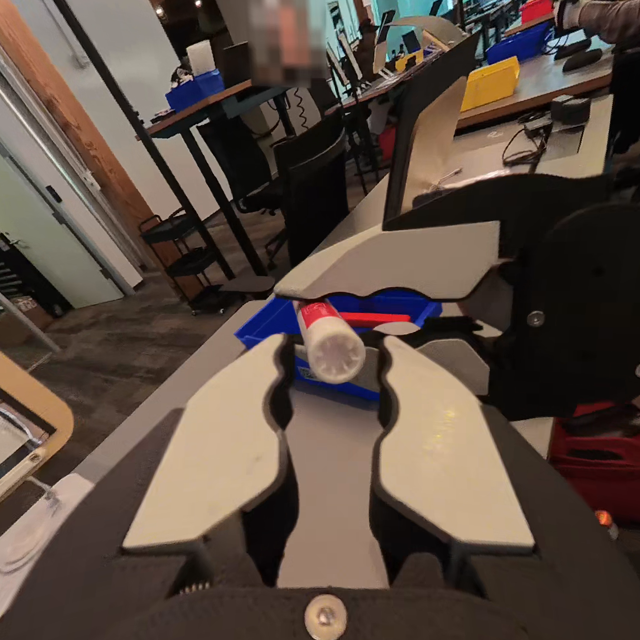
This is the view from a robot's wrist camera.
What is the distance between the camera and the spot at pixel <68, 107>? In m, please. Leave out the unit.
2.682
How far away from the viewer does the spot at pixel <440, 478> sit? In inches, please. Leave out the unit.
2.7
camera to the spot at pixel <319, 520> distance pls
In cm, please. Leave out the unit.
40.7
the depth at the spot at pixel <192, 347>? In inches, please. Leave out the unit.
101.8
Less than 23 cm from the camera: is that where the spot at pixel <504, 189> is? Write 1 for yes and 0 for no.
1
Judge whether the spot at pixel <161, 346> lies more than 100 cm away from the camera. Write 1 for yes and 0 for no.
1
